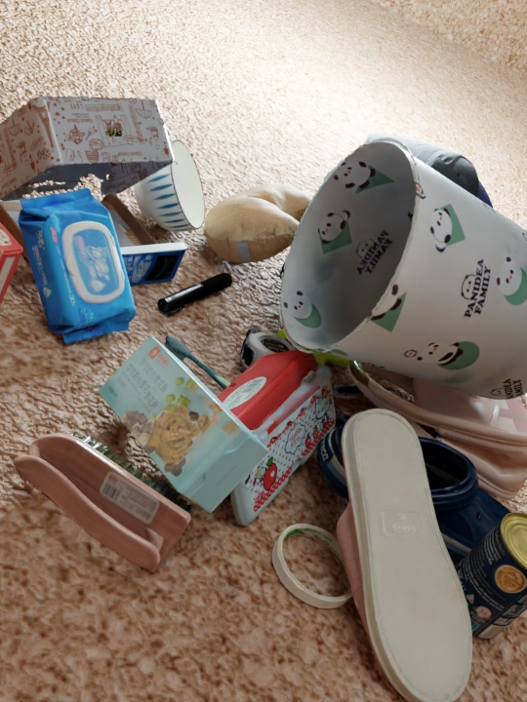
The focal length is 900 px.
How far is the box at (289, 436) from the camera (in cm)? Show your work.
Edges: (255, 360), (254, 519)
Real span across the line of sight ~ 15.8 cm
Span in pixels = sqrt((255 - 254)**2 + (519 - 360)**2) = 159 px
Depth = focal length * real span / span in pixels = 900 * 15.8 / 159 = 89.4 cm
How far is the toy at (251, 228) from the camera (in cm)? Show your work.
Edges: (204, 234), (311, 198)
Real span across the line of sight ~ 15.2 cm
Span in pixels = sqrt((311 - 204)**2 + (234 - 198)**2) = 113 px
Depth = focal length * real span / span in pixels = 900 * 15.2 / 113 = 121.1 cm
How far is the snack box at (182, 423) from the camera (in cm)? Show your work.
Edges: (119, 366), (237, 484)
Real span across the line of sight ~ 14.8 cm
Span in pixels = sqrt((237 - 119)**2 + (484 - 366)**2) = 167 px
Depth = focal length * real span / span in pixels = 900 * 14.8 / 167 = 79.8 cm
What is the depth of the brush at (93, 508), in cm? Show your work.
Edges: (28, 447), (175, 544)
Real span across the line of sight ~ 14.4 cm
Span in pixels = sqrt((175 - 28)**2 + (544 - 447)**2) = 176 px
Depth = focal length * real span / span in pixels = 900 * 14.4 / 176 = 73.6 cm
